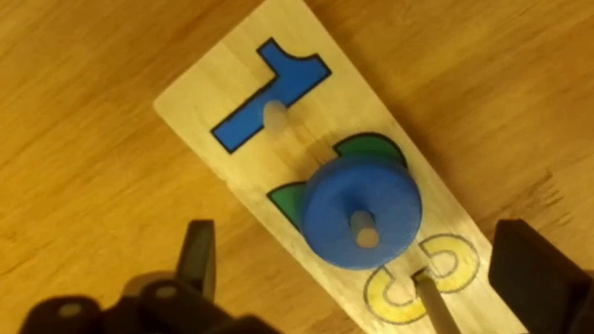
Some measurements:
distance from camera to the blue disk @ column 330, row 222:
17cm
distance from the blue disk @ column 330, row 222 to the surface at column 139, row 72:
8cm
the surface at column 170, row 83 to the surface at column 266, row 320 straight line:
10cm
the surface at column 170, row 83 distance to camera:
16cm
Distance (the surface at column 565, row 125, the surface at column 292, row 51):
9cm
